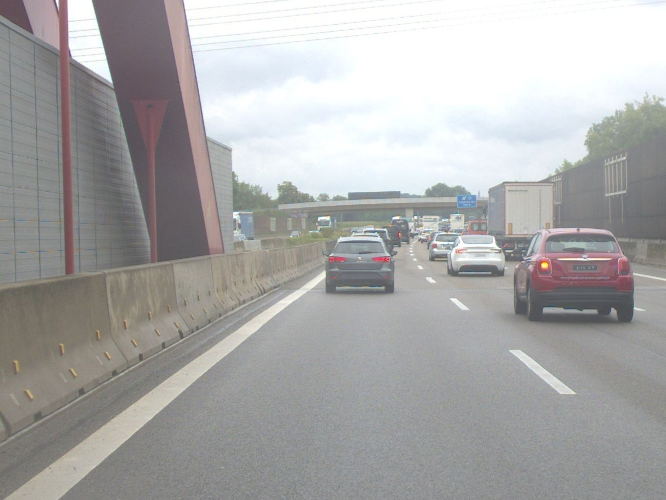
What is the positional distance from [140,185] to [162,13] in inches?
304

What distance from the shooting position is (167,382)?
17.3 meters

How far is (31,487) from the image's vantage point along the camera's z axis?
1007cm

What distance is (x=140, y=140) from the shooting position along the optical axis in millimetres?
38994

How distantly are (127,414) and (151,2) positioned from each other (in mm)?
18193

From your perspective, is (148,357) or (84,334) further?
(148,357)

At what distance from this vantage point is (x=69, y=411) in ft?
44.6

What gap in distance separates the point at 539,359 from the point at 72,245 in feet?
39.4

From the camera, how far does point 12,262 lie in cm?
2511

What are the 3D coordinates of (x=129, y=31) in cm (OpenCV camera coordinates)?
(-378, -403, 3218)

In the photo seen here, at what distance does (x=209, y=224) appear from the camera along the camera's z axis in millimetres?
38747

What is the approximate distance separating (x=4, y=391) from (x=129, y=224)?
968 inches

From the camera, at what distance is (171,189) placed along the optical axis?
34360 mm

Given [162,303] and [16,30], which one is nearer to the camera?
[162,303]

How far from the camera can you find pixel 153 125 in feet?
115

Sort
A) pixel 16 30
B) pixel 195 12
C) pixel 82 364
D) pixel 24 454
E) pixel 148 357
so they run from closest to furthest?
pixel 24 454 < pixel 82 364 < pixel 148 357 < pixel 16 30 < pixel 195 12

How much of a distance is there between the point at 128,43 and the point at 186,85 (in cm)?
177

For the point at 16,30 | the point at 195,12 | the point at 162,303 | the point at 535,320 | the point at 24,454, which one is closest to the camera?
the point at 24,454

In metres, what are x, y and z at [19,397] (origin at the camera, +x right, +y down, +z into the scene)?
(-2.25, 1.05, 12.45)

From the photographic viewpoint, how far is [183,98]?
34.4 m

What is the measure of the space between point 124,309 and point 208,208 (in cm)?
2010

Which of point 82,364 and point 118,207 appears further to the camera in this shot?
point 118,207

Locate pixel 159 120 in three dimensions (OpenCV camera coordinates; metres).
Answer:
(-3.43, -2.53, 34.29)
